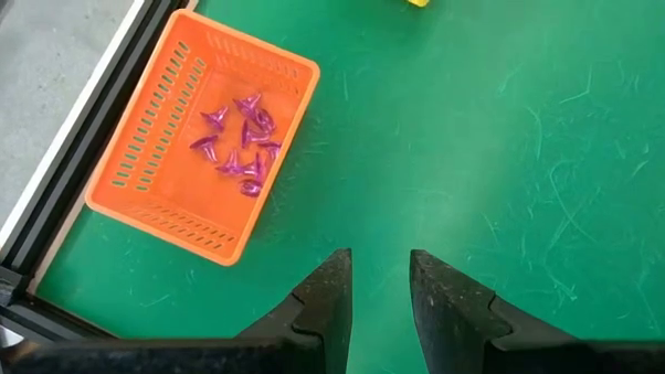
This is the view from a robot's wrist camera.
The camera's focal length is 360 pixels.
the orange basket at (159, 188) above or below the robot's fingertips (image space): above
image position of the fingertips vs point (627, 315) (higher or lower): higher
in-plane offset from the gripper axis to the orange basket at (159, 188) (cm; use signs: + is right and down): -17, 3
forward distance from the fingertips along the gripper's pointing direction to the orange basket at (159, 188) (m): 0.18
